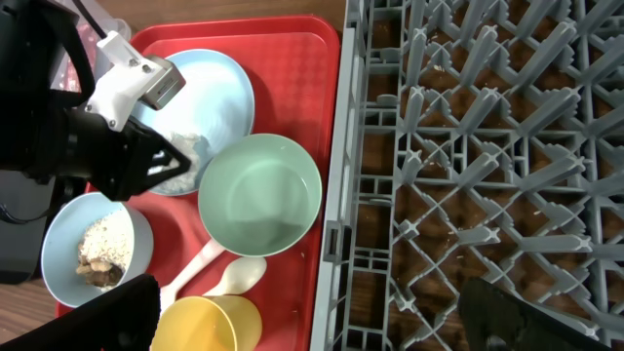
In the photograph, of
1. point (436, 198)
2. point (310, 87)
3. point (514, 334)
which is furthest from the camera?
point (310, 87)

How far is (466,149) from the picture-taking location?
0.992ft

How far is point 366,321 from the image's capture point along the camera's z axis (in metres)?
0.290

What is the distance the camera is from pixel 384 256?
0.301m

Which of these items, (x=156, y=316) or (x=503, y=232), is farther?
(x=503, y=232)

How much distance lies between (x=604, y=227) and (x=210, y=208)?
354 millimetres

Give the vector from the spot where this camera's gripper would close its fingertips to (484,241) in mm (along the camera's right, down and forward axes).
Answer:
(121, 11, 122)

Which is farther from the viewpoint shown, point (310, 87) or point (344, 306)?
point (310, 87)

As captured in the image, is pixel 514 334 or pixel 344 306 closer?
pixel 514 334

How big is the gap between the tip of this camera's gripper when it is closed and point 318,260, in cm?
22.9

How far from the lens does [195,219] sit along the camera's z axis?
36.4cm

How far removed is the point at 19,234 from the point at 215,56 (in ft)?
1.146

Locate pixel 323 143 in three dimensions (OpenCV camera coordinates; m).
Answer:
(0.016, -0.033, 0.349)

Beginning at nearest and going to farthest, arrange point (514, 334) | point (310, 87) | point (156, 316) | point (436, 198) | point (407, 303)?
point (514, 334), point (156, 316), point (407, 303), point (436, 198), point (310, 87)

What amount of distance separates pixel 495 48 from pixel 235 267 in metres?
0.341

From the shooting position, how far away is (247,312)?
29.6 centimetres

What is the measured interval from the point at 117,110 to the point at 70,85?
251 millimetres

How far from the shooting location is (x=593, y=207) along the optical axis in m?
0.264

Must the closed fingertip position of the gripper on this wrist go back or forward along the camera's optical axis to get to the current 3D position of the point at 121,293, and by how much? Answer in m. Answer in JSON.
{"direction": "back", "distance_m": 0.018}

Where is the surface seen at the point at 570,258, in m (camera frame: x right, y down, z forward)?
(0.223, 0.072, 0.266)

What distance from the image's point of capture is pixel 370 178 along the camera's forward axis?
31.6 centimetres

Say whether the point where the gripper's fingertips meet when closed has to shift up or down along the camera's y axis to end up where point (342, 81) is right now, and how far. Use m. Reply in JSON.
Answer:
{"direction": "up", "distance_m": 0.110}

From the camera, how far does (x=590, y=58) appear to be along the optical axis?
0.989 feet

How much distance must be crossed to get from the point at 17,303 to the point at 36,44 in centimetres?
36.8

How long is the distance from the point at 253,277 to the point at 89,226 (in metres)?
0.219

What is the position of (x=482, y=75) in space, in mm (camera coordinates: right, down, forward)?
(179, -102, 325)

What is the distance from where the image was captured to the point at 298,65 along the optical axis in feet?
1.249
